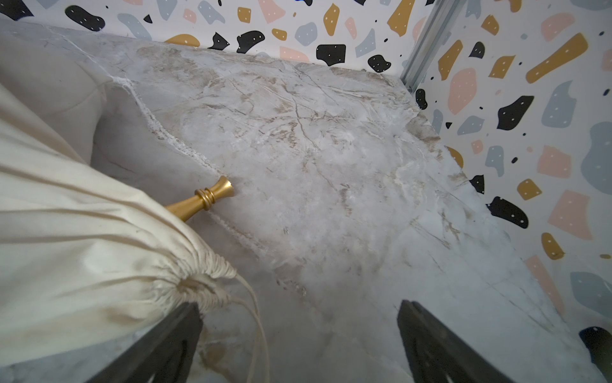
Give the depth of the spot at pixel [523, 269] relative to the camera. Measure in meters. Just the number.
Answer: 0.201
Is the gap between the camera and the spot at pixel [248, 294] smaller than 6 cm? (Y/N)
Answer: N
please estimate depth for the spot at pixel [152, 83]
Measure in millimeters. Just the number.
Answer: 267
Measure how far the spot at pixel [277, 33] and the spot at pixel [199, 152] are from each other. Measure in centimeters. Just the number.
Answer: 28.8
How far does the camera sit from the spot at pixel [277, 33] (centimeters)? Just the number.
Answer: 38.3
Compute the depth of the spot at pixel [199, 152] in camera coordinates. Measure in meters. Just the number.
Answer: 0.214
